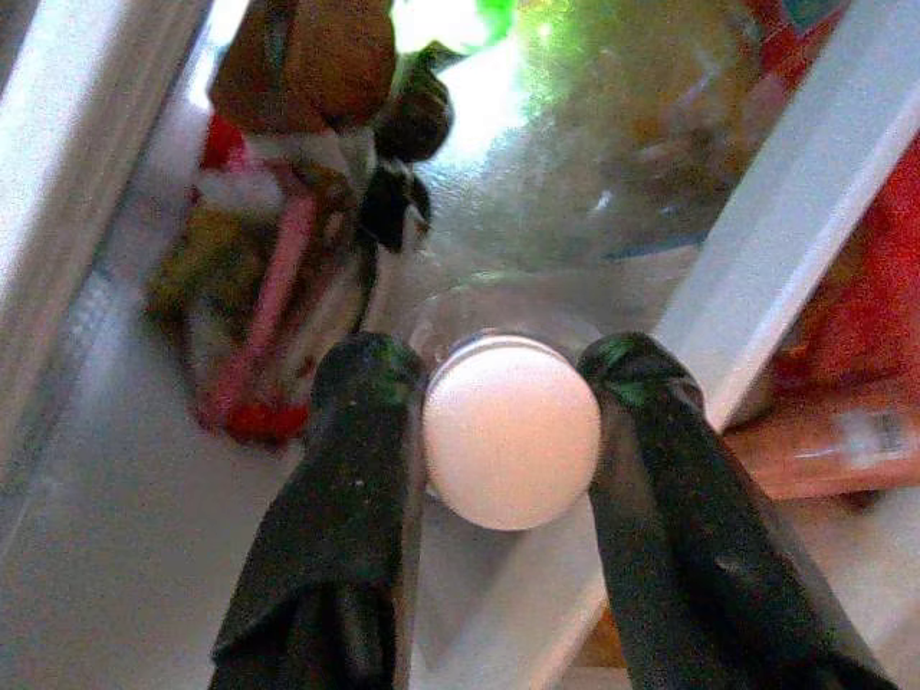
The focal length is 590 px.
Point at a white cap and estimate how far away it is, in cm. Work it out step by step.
Pixel: (512, 416)
Edges: (511, 335), (511, 529)
Span in the image = 529 - 335 = 194 px
Real span ≈ 2.9 cm
Distance from the camera = focal length * real span / span in the image = 590 * 2.9 / 194 = 8.8 cm
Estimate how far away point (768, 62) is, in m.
0.258
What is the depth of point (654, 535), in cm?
6.5
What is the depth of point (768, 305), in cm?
14.1
